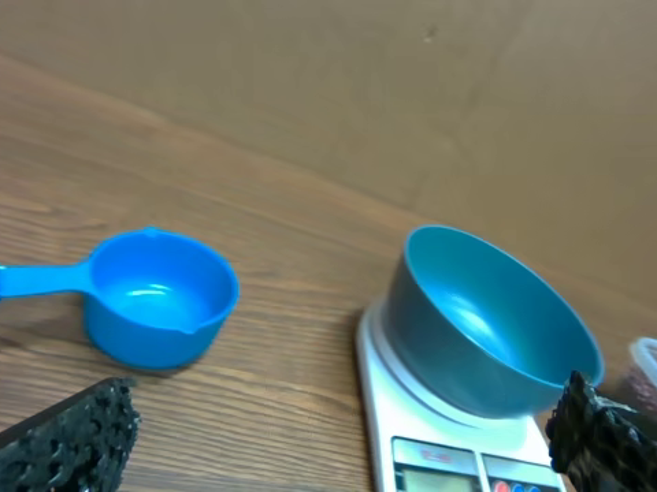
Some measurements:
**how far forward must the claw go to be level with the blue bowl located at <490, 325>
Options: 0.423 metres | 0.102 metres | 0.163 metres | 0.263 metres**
0.263 metres

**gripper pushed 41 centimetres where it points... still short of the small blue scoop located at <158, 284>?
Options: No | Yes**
No

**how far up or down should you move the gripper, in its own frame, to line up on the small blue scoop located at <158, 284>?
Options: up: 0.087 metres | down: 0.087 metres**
down: 0.087 metres

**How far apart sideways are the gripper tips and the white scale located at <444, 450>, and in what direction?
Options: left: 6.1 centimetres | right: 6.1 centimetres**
right: 6.1 centimetres

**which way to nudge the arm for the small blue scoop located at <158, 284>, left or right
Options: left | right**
left

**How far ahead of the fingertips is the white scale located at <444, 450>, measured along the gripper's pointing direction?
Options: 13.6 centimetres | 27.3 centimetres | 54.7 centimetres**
13.6 centimetres

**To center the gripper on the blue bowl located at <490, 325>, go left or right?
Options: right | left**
right

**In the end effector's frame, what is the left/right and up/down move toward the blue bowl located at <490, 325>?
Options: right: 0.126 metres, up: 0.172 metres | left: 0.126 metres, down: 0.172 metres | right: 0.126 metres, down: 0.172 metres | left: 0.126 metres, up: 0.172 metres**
right: 0.126 metres, down: 0.172 metres

